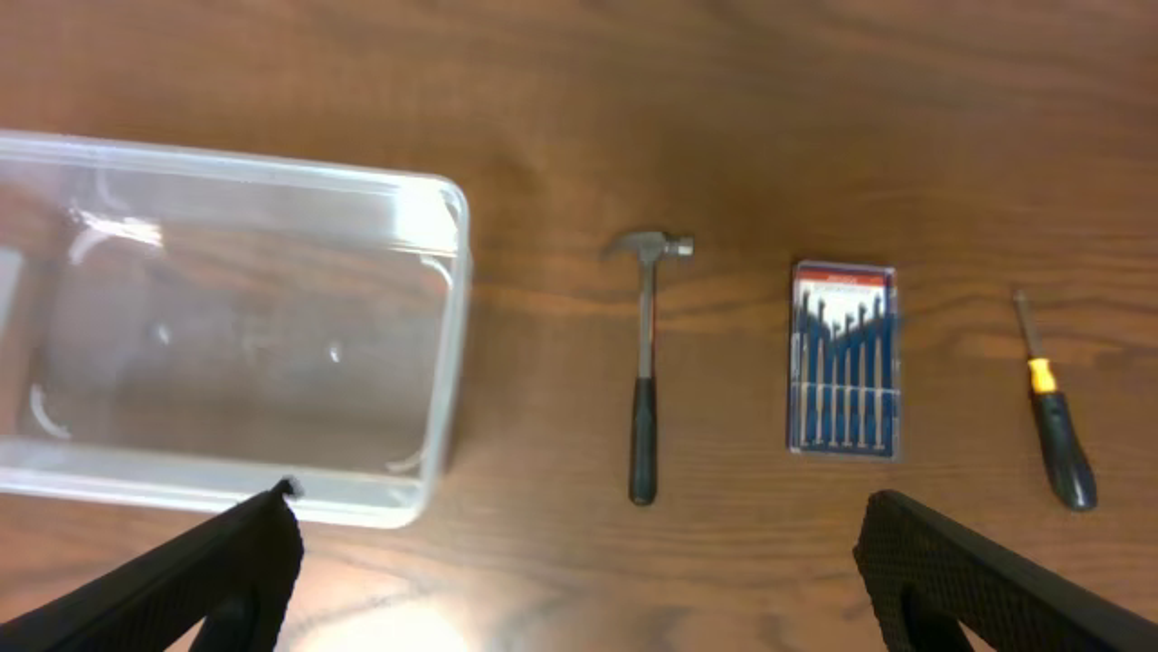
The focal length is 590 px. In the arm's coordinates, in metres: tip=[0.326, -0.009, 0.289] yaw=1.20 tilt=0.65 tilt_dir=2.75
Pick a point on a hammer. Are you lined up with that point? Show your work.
Hammer: pixel (645, 392)
Where the gripper would land if lowered straight down: (566, 476)
Offset right in the image ~ 0.052 m
Offset up in the image ~ 0.056 m
Image right, in the arm's axes = (cos(yaw), sin(yaw)) = (cos(1.20), sin(1.20)) = (0.362, 0.932)
Image up, in the arm's axes = (-sin(yaw), cos(yaw)) = (-0.932, 0.362)
Move = offset right * image right + offset up * image up = 0.052 * (0.362, 0.932) + 0.056 * (-0.932, 0.362) = (-0.033, 0.069) m
New position = tip + move = (0.326, -0.009) + (-0.033, 0.069) = (0.293, 0.060) m
Distance to move = sqrt((-0.033)**2 + 0.069**2) = 0.076 m
Lined up (within 0.02 m)? 0.076 >= 0.02, so no
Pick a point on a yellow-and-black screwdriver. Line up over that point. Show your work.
Yellow-and-black screwdriver: pixel (1055, 408)
Where the gripper would land if lowered straight down: (566, 476)
Offset right in the image ~ 0.328 m
Offset up in the image ~ 0.047 m
Image right, in the arm's axes = (cos(yaw), sin(yaw)) = (cos(1.20), sin(1.20)) = (0.362, 0.932)
Image up, in the arm's axes = (-sin(yaw), cos(yaw)) = (-0.932, 0.362)
Move = offset right * image right + offset up * image up = 0.328 * (0.362, 0.932) + 0.047 * (-0.932, 0.362) = (0.075, 0.323) m
New position = tip + move = (0.326, -0.009) + (0.075, 0.323) = (0.401, 0.314) m
Distance to move = sqrt(0.075**2 + 0.323**2) = 0.332 m
Lined up before moving (within 0.02 m)? 0.332 >= 0.02, so no
